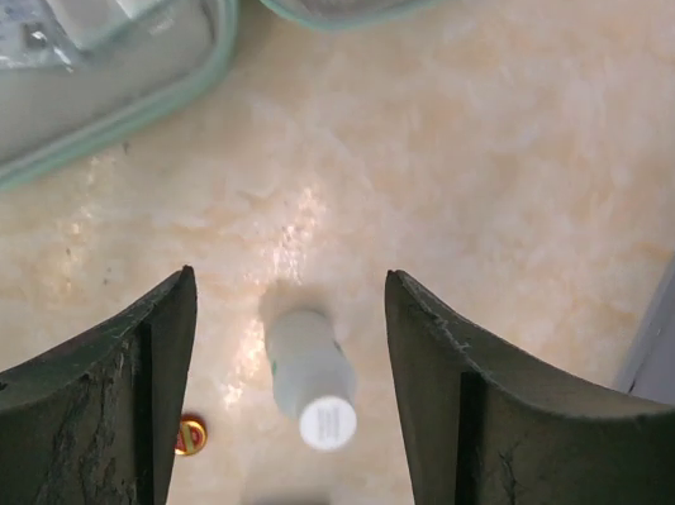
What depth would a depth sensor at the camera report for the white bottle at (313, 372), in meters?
0.279 metres.

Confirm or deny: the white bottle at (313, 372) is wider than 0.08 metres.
No.

